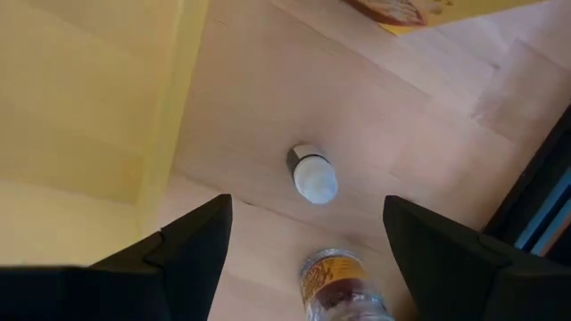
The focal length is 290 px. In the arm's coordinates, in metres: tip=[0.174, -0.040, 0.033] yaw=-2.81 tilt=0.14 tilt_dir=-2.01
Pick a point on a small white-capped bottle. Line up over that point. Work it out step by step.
Small white-capped bottle: pixel (311, 174)
Where the gripper would land: (308, 199)
Offset right in the picture ≈ 0.001 m
Offset up in the picture ≈ 0.010 m
Picture right, in the arm's axes = (cos(yaw), sin(yaw)) = (cos(-2.81), sin(-2.81)) = (-0.946, -0.326)
Picture up, in the arm's axes = (-sin(yaw), cos(yaw)) = (0.326, -0.946)
Move = offset right · picture right + offset up · picture up = 0.001 · (-0.946, -0.326) + 0.010 · (0.326, -0.946) = (0.002, -0.010) m
Target = tip + move = (0.174, -0.040) + (0.002, -0.010) = (0.176, -0.050) m
Distance to move = √(0.002² + (-0.010)²) = 0.010 m
Already lined up (within 0.02 m)? 0.010 < 0.02, so yes
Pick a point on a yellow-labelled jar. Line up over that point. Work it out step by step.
Yellow-labelled jar: pixel (343, 285)
Where the gripper would land: (308, 199)
Offset right in the picture ≈ 0.022 m
Offset up in the picture ≈ -0.052 m
Picture right, in the arm's axes = (cos(yaw), sin(yaw)) = (cos(-2.81), sin(-2.81)) = (-0.946, -0.326)
Picture up, in the arm's axes = (-sin(yaw), cos(yaw)) = (0.326, -0.946)
Move = offset right · picture right + offset up · picture up = 0.022 · (-0.946, -0.326) + (-0.052) · (0.326, -0.946) = (-0.038, 0.042) m
Target = tip + move = (0.174, -0.040) + (-0.038, 0.042) = (0.136, 0.002) m
Distance to move = √((-0.038)² + 0.042²) = 0.057 m
Already lined up (within 0.02 m)? 0.057 ≥ 0.02, so no
